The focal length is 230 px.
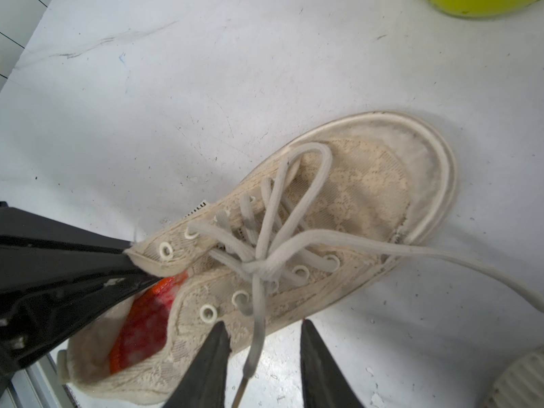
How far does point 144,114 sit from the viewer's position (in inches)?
9.75

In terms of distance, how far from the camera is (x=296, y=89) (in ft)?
0.652

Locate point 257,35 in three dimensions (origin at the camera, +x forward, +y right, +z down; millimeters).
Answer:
(224, -15, -155)

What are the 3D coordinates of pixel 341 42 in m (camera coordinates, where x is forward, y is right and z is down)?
(0.196, 0.058, -0.128)

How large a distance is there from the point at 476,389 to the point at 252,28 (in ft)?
1.007

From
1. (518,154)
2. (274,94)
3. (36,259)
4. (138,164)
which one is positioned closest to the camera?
(36,259)

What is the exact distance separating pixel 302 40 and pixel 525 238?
0.207 metres

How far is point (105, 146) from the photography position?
0.256 m

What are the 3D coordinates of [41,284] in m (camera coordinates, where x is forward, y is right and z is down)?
(0.095, -0.101, 0.033)

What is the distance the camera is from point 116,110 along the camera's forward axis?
0.263 metres

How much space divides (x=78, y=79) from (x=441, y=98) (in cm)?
41.8

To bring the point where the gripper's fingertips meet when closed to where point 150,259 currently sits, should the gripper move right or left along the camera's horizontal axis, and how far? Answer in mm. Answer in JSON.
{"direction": "left", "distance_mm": 61}

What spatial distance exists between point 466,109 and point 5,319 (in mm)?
279

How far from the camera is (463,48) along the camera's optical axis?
0.168m

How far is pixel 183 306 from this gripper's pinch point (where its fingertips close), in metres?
0.046

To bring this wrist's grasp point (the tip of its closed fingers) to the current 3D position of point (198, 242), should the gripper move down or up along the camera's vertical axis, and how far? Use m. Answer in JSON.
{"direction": "up", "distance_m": 0.032}

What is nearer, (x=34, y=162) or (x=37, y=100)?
(x=34, y=162)

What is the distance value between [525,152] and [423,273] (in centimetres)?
9.2

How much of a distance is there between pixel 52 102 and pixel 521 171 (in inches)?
19.74

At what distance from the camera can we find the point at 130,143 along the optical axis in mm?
244

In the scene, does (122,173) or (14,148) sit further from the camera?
(14,148)

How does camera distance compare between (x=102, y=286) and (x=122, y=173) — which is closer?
(x=102, y=286)

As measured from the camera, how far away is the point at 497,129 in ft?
0.500

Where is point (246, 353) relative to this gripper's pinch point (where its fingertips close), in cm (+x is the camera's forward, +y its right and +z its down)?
(7.3, -1.5, 5.2)

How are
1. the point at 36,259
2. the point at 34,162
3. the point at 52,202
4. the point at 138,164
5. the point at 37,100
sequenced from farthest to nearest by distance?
the point at 37,100
the point at 34,162
the point at 52,202
the point at 138,164
the point at 36,259

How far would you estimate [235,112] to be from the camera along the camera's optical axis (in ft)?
0.696

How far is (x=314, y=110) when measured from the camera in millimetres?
190
